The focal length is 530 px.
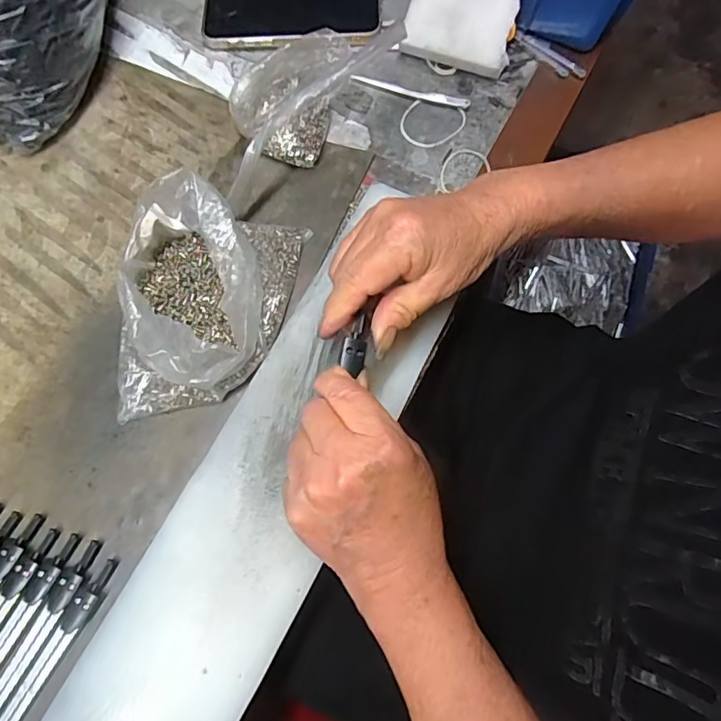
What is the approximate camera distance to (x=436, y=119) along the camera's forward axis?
411 mm

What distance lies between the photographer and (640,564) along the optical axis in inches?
8.54

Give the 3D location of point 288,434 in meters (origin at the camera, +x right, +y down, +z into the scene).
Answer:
(-0.046, 0.046, 0.329)

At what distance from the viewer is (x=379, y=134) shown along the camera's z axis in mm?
406

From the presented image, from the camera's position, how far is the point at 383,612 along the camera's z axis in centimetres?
25.5

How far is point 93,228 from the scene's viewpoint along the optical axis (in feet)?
1.222

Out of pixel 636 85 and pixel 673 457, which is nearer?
pixel 673 457

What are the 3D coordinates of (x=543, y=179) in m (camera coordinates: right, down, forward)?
(0.102, -0.102, 0.300)

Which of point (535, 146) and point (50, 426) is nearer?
point (50, 426)

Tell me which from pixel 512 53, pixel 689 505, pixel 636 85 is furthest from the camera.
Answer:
pixel 636 85

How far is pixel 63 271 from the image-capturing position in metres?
0.362

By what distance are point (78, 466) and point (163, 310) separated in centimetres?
11.2

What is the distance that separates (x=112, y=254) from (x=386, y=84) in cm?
25.0

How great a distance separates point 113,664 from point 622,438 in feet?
0.948

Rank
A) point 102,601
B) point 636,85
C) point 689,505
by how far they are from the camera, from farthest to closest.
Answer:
point 636,85 → point 102,601 → point 689,505

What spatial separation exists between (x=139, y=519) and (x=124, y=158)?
266 mm

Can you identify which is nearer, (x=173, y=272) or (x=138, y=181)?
(x=173, y=272)

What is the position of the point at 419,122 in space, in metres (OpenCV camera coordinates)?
(0.045, -0.185, 0.409)

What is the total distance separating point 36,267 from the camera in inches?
14.24

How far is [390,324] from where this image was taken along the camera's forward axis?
0.290 meters

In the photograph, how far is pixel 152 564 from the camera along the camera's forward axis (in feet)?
0.995

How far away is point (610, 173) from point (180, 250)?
0.890 feet

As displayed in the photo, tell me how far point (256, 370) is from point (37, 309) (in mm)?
162
